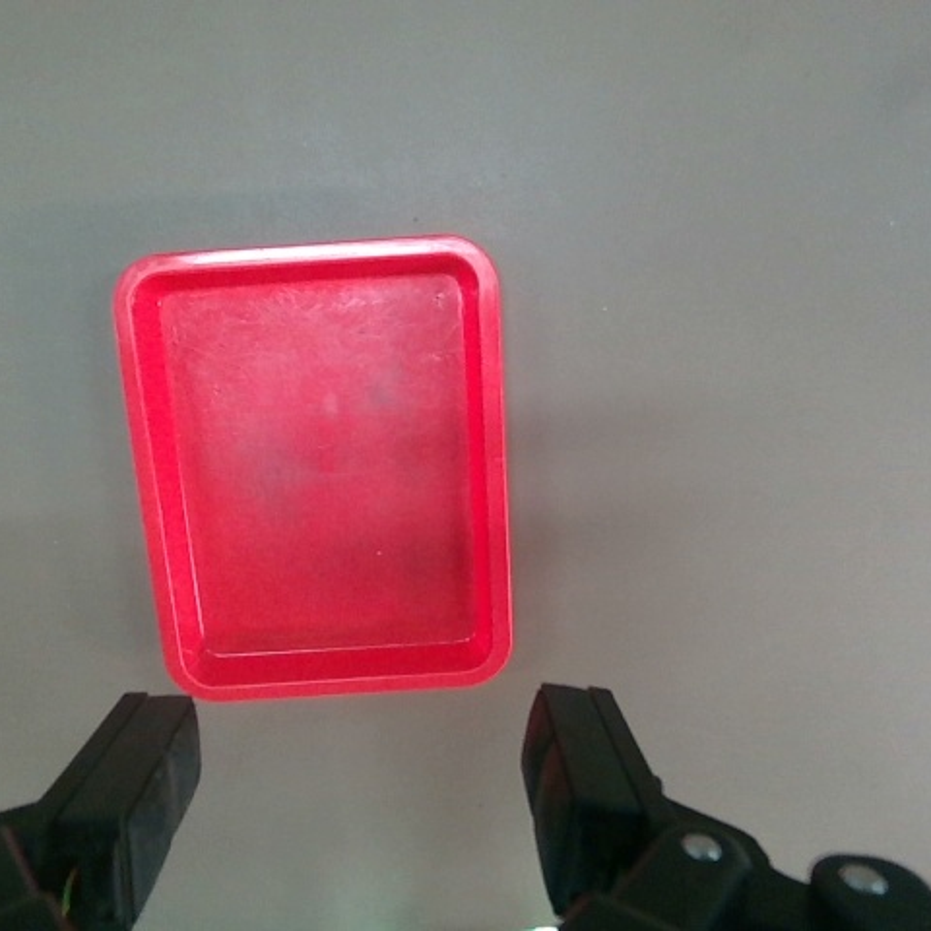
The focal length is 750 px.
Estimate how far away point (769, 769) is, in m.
0.62
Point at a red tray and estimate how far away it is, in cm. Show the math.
Pixel: (315, 386)
Endpoints: (303, 247), (333, 692)
Apparent span = √((333 - 303)² + (692 - 247)²) = 446 px
Actual span ≈ 32.8 cm
Distance from the camera = focal length × actual span / apparent span = 750 × 32.8 / 446 = 55.2 cm
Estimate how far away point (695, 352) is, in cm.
54.8
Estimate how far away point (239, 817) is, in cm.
63.0
